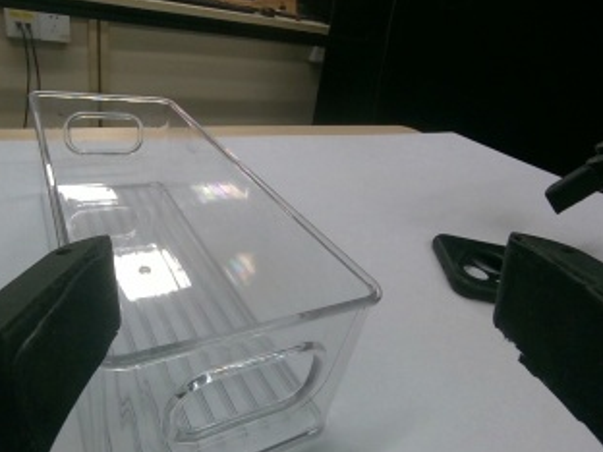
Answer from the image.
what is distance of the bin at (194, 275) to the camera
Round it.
0.26 metres
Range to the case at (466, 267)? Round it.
0.34 metres
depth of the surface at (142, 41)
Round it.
1.43 metres
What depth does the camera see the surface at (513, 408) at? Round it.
0.22 metres
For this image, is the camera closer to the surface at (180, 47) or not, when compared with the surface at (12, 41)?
No
